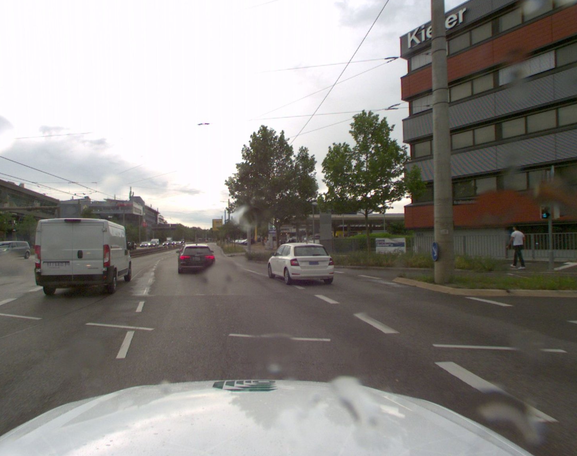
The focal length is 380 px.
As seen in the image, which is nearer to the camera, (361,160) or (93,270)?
(93,270)

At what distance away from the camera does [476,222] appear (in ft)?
105

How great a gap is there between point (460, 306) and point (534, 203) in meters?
24.1

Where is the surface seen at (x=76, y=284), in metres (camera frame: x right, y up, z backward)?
(-5.72, -1.49, -9.54)

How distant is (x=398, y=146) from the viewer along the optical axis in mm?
21598

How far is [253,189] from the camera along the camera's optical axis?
3025 cm

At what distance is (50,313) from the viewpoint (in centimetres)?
783

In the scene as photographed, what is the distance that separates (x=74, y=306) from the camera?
9.16 meters

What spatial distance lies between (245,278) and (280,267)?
195 cm

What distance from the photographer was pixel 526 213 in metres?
29.6

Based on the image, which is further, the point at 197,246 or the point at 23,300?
the point at 197,246

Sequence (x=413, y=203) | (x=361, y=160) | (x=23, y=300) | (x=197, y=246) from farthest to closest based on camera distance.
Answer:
(x=413, y=203) > (x=361, y=160) > (x=197, y=246) > (x=23, y=300)

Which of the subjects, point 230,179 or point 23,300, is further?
point 230,179

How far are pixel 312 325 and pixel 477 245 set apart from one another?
2934 cm

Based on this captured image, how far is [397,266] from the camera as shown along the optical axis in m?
20.2

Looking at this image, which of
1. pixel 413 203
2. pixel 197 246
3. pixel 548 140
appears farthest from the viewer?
pixel 413 203

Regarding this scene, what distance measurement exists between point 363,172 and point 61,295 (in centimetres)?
1542

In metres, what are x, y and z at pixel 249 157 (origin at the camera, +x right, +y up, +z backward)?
(-3.43, 5.77, -31.45)

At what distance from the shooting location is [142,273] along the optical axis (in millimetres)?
17563

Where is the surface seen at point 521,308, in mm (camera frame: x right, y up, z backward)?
(4867, -1694, -8916)

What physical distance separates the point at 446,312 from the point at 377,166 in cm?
1374

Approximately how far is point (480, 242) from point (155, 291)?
28313 millimetres

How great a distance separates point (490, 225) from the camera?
3169cm
